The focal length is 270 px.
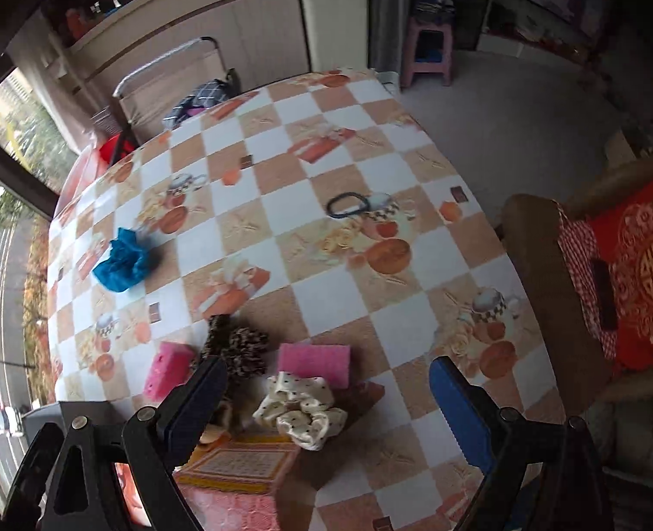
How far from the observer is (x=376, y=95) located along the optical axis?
0.39 m

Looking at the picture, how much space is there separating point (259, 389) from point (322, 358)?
0.263ft

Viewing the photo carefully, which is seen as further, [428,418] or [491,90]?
[491,90]

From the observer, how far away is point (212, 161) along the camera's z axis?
0.37 m

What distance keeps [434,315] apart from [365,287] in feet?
0.27

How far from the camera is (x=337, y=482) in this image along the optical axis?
0.21 metres

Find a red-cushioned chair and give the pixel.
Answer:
[638, 291]

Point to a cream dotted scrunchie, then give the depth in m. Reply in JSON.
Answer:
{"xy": [301, 409], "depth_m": 0.207}

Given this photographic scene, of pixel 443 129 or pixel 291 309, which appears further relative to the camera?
pixel 443 129

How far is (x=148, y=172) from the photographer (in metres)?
0.37

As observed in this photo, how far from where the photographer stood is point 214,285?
0.978 ft

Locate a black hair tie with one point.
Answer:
(347, 204)

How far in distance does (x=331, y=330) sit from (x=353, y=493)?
18.5 centimetres

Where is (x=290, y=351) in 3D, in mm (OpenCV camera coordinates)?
(-35, 82, 247)

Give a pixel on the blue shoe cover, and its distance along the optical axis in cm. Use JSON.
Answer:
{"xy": [123, 260], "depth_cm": 28.1}

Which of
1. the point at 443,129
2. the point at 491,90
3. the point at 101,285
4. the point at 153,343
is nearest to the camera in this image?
the point at 153,343

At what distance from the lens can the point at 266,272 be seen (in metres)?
0.30

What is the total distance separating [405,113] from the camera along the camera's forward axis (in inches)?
14.76

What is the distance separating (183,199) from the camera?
13.67 inches

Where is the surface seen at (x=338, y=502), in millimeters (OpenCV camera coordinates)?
(13, 252, 202)

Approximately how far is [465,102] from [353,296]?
1512 millimetres

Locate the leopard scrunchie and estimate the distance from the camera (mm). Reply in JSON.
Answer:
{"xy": [238, 344], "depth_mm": 243}
